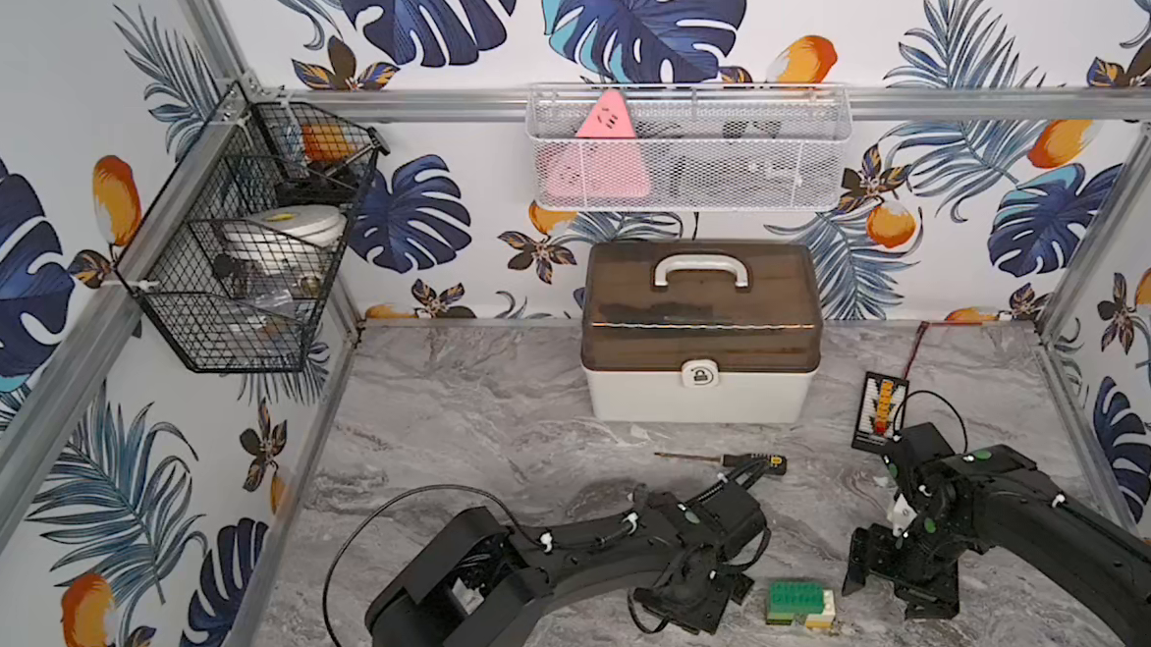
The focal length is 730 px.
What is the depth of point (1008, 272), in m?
1.185
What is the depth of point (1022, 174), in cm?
104.7
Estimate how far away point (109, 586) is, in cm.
73.3
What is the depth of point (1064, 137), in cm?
99.6
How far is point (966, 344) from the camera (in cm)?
121.5
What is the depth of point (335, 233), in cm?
84.4
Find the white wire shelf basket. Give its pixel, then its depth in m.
(695, 147), 0.954 m
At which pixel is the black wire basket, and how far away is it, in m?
(238, 266), 0.956 m
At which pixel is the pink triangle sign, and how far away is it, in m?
(604, 152), 0.946 m
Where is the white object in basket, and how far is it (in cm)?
(301, 230), 81.6 cm
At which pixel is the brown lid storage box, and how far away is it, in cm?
(672, 332), 94.5 cm
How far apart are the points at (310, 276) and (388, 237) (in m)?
0.298
